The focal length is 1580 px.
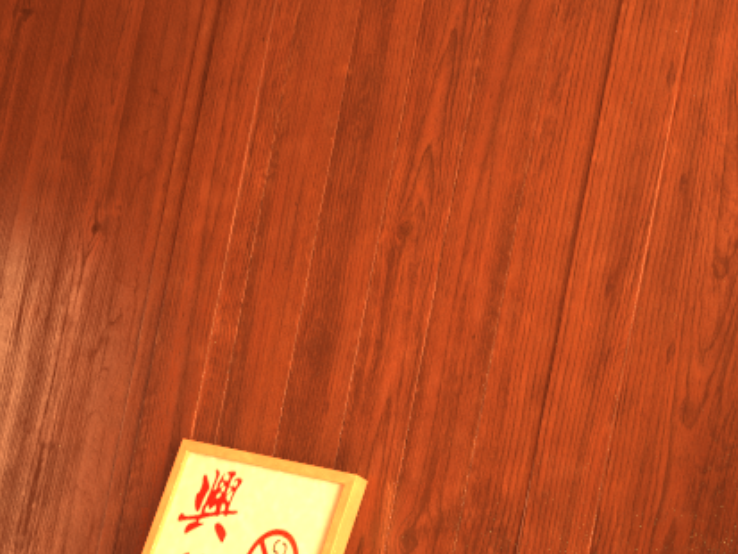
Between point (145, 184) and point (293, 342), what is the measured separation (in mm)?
480

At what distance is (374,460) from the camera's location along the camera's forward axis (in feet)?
8.89

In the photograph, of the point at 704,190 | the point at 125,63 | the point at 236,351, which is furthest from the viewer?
the point at 125,63

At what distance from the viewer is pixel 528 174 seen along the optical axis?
2.67 metres

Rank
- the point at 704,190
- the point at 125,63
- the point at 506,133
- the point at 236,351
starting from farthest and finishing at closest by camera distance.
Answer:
the point at 125,63 > the point at 236,351 > the point at 506,133 > the point at 704,190

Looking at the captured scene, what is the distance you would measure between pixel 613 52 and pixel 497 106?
22 centimetres

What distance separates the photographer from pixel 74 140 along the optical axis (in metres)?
3.19

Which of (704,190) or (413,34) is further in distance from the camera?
(413,34)

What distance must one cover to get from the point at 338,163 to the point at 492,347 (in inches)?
18.4

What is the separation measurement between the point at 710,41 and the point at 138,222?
45.2 inches

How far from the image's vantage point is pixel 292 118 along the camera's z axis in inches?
115

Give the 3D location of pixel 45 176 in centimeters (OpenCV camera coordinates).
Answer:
(-65, -20, 321)

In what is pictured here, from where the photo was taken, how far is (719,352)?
2442 mm

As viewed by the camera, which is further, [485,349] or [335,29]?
[335,29]

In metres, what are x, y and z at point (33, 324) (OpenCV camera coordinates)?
(-0.67, 0.10, 3.16)

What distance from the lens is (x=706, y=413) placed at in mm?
2433

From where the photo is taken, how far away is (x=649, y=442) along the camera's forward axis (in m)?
2.47

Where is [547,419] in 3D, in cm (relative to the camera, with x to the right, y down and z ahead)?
(29, 23, 255)

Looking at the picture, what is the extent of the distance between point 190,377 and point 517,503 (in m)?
0.70

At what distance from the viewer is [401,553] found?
8.70ft

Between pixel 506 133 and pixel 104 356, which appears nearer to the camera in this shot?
pixel 506 133

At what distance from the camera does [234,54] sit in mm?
3006

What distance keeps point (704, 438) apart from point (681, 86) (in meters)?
0.57
